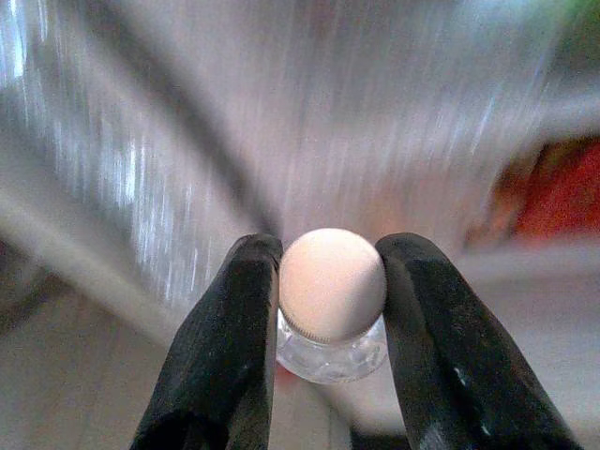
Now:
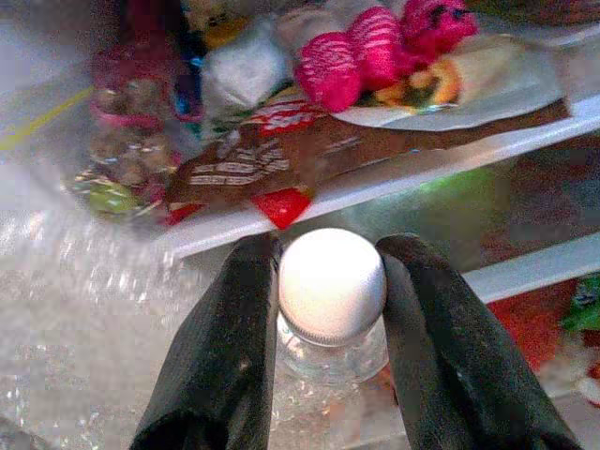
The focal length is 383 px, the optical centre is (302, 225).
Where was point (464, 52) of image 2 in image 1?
out of view
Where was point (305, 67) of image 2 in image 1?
out of view
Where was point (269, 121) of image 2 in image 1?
out of view
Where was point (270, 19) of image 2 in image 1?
out of view
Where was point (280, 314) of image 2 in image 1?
moved
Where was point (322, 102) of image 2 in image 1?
out of view
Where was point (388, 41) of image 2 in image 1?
out of view
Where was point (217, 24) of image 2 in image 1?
out of view
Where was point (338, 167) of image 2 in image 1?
out of view
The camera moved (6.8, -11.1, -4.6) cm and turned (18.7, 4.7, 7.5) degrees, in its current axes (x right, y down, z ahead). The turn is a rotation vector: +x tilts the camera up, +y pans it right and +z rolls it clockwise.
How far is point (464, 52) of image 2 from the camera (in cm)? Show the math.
Same point in image 1: out of view, so can't triangulate
Estimated depth: about 20.2 cm
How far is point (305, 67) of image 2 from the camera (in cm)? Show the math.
Same point in image 1: out of view, so can't triangulate
Estimated depth: about 22.4 cm
